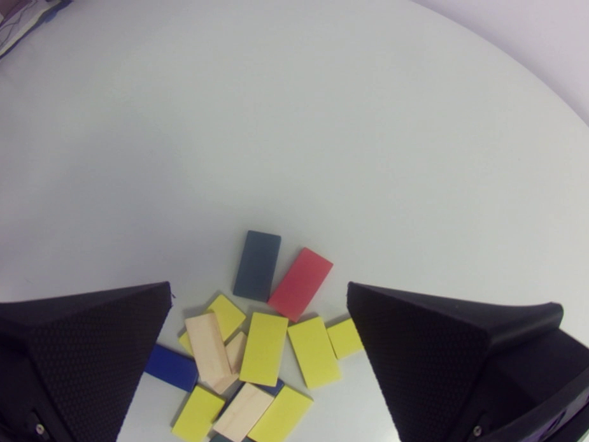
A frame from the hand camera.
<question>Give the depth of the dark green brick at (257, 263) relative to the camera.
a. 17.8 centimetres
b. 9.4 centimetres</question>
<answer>a.</answer>
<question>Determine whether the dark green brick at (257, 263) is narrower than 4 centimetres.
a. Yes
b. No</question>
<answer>a.</answer>
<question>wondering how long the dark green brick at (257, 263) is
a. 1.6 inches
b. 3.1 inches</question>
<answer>a.</answer>
